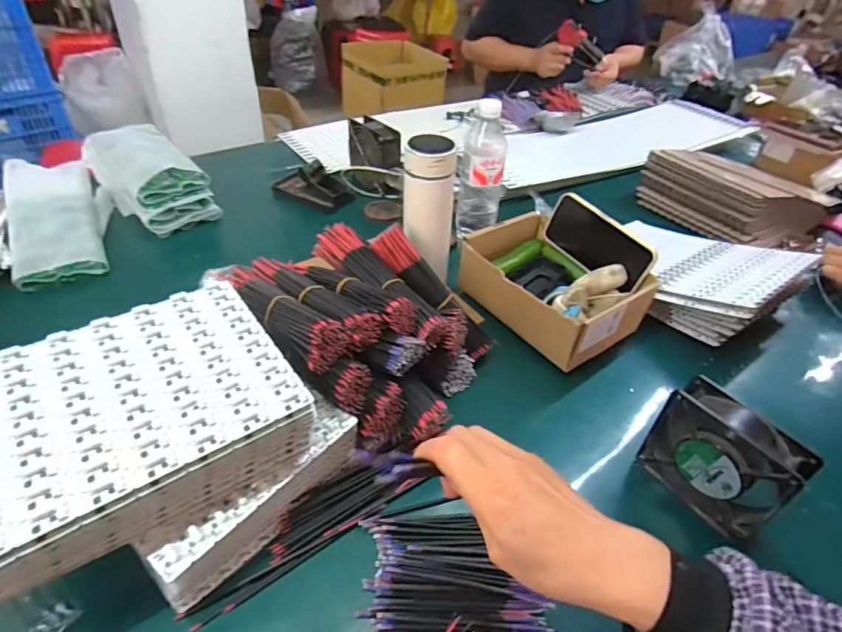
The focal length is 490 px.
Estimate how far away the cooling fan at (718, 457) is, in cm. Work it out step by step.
Endpoints: (658, 414), (788, 503)
Real span ≈ 15.4 cm
Span in pixels = √((788 − 658)² + (503 − 414)²) = 158 px
Depth = focal length × real span ÷ span in pixels = 490 × 15.4 ÷ 158 = 47.8 cm
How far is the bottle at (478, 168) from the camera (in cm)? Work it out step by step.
Endpoints: (490, 97), (474, 231)
Real span ≈ 21.7 cm
Span in pixels = √((490 − 474)² + (231 − 97)²) = 135 px
Depth = focal length × real span ÷ span in pixels = 490 × 21.7 ÷ 135 = 78.8 cm
